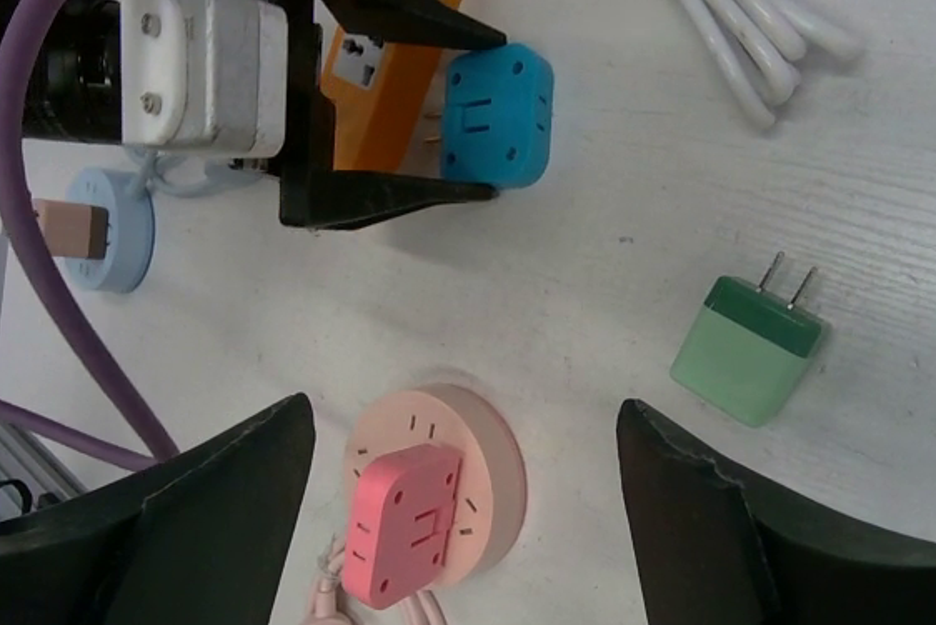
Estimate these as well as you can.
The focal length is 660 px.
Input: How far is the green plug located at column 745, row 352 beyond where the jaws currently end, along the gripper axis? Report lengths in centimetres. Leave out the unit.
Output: 6.5
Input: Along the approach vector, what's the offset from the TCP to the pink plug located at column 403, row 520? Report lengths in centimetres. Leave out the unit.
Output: 3.3
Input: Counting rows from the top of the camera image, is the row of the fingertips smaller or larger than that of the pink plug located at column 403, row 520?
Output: smaller
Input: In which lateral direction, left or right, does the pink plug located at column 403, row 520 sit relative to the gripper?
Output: left
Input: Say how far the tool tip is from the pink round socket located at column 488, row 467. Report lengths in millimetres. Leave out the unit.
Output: 159
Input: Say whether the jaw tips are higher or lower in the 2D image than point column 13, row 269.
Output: lower
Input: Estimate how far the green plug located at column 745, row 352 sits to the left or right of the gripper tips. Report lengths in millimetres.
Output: 98 to the right
